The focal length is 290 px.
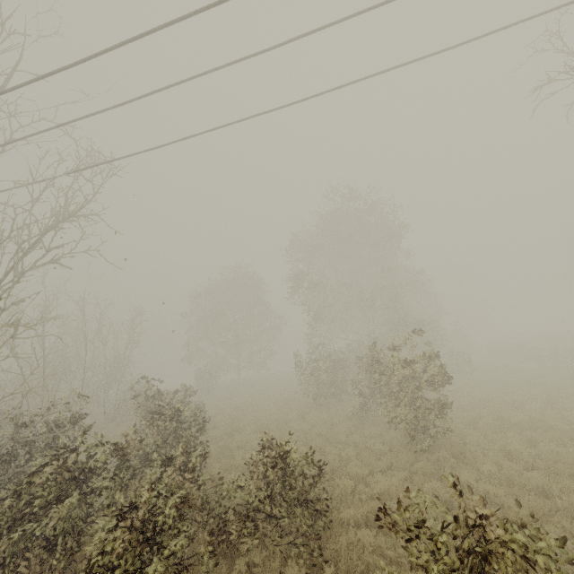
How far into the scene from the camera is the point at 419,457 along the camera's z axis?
998 cm

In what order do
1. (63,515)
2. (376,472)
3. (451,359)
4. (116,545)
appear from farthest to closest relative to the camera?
(451,359) > (376,472) > (63,515) > (116,545)

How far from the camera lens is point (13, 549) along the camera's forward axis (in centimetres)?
545

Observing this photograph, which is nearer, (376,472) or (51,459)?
(51,459)

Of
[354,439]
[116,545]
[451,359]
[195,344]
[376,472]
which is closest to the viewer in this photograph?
[116,545]

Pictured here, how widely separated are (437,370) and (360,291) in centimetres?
1342

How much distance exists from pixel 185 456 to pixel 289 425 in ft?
28.6

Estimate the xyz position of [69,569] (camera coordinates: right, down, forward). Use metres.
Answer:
(-4.66, 6.04, 6.14)

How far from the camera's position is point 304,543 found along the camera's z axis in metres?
6.46

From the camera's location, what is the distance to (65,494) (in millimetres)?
6141

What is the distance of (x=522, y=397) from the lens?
1470 cm

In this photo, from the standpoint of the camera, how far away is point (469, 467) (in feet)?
26.8

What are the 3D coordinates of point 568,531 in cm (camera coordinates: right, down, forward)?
(542, 471, 554)

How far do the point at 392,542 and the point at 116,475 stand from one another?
20.8 ft

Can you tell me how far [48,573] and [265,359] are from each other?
29000 mm

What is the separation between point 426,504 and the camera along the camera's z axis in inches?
145

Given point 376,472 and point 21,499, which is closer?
point 21,499

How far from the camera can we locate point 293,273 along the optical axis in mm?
28266

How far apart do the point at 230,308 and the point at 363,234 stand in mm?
17896

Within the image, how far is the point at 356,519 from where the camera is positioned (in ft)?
22.6

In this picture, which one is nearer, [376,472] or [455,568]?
[455,568]

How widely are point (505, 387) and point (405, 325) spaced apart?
22.2ft

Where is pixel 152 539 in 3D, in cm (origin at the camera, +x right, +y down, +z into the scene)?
(-218, 411, 467)
